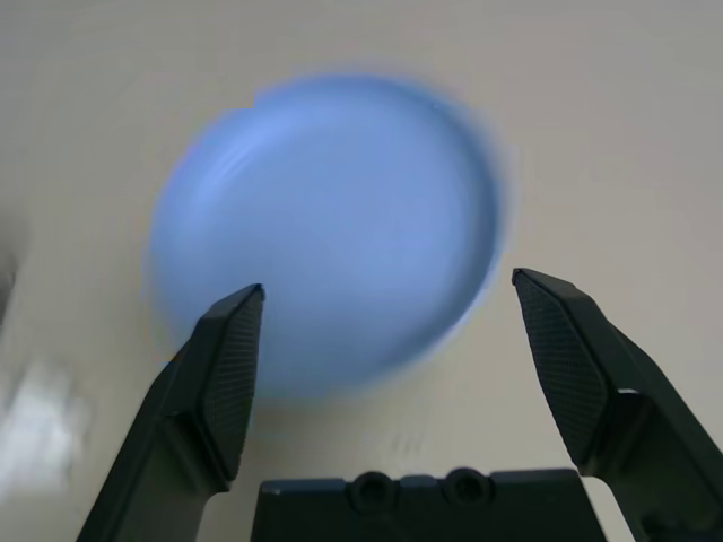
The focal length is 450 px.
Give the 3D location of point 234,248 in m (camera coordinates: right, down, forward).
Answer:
(-0.071, -0.013, 0.260)

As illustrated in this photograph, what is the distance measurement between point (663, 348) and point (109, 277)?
1.025 feet

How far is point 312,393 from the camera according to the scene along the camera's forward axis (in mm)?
232

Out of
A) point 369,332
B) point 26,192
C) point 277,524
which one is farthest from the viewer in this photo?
point 26,192

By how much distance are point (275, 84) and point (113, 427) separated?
243 mm

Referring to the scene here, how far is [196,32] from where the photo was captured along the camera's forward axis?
34.2cm

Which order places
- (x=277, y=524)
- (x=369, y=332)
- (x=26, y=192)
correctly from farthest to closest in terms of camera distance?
(x=26, y=192), (x=369, y=332), (x=277, y=524)

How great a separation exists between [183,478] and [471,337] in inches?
7.21

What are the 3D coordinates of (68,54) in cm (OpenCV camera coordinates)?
(-22.4, -16.8, 34.0)

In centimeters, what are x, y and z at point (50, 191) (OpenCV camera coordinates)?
(-20.3, -5.3, 29.1)

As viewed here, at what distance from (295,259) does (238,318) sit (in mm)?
152

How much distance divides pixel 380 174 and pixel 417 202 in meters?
0.030

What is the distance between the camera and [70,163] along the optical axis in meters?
0.299

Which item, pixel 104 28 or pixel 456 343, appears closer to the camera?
pixel 456 343

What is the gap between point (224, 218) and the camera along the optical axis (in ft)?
0.871

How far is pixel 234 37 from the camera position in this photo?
33.8 cm

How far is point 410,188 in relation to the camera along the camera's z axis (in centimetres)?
26.6

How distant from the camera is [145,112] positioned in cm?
31.3

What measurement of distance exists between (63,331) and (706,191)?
38.3cm

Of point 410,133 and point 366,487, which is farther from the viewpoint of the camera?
point 410,133

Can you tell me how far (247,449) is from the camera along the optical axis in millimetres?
224

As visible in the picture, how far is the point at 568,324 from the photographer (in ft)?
0.303

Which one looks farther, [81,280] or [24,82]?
[24,82]
